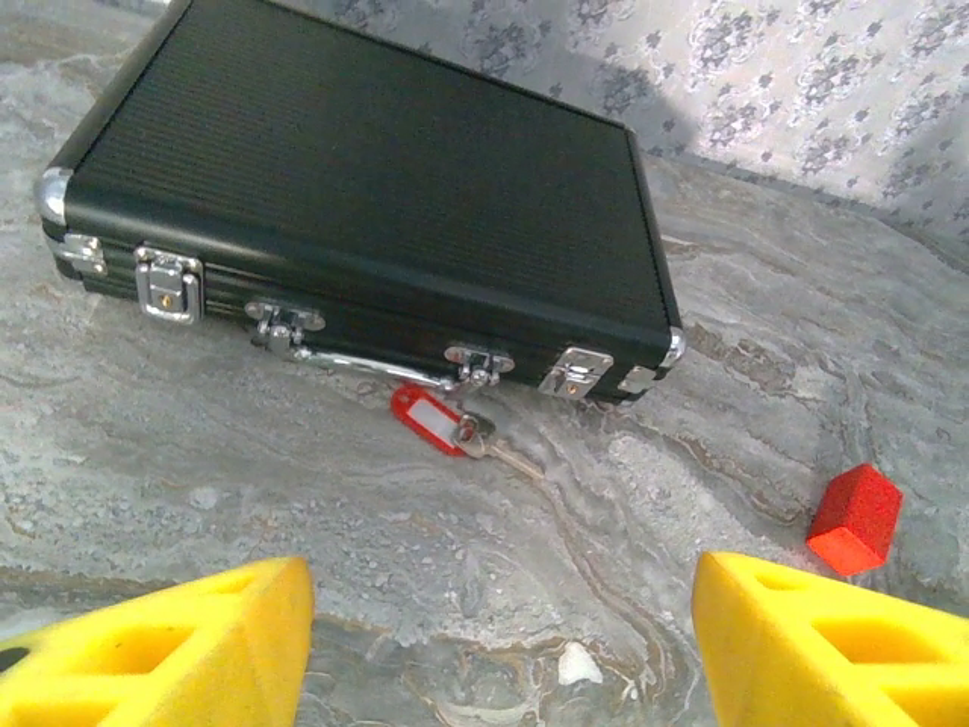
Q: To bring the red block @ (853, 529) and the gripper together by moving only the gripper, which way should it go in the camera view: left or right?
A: right
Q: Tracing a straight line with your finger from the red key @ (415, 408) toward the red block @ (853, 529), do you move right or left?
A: right
